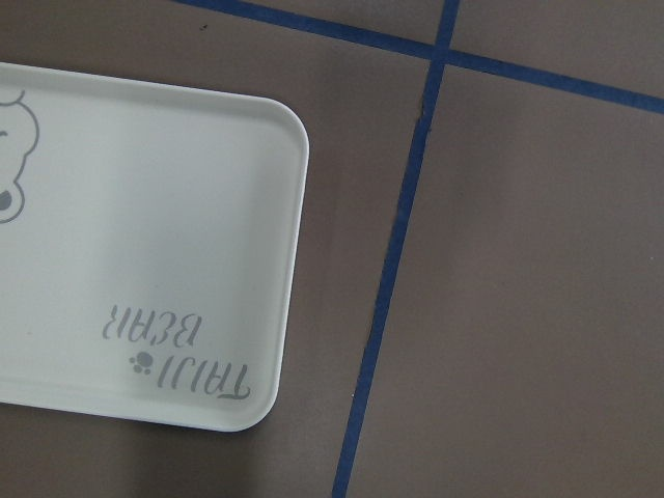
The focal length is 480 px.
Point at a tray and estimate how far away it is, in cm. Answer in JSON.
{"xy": [150, 196], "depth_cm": 32.6}
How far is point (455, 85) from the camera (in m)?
0.328
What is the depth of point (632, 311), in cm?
33.7
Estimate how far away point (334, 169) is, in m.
0.328
